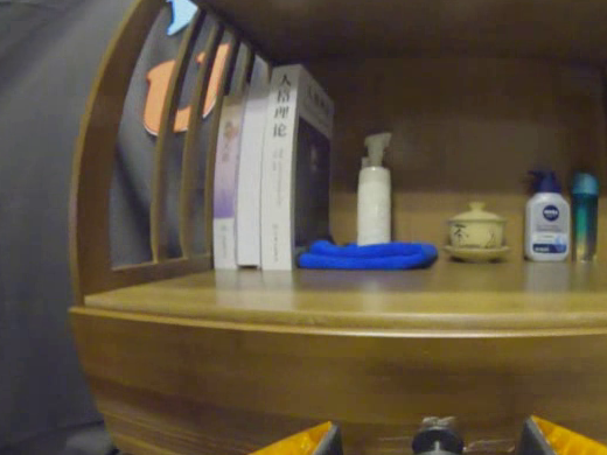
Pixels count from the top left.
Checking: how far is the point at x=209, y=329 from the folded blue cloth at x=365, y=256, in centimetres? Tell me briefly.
About 22.2 cm, straight-line.

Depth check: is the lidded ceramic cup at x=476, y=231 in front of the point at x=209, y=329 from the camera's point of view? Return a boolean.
False

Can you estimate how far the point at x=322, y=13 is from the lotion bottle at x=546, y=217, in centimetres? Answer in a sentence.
It comes to 43.4 cm.

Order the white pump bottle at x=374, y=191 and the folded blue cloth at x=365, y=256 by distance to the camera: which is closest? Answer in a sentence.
The folded blue cloth is closer to the camera.

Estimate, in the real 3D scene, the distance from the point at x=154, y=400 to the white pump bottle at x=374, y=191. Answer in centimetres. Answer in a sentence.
They're about 37.3 cm apart.

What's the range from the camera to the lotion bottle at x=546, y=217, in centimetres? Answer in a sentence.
The lotion bottle at x=546, y=217 sits about 40.9 cm away.

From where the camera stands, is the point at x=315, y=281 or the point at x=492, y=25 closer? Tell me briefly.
The point at x=315, y=281, by the look of it.

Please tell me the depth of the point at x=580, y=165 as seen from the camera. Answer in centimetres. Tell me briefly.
About 42.7 cm.

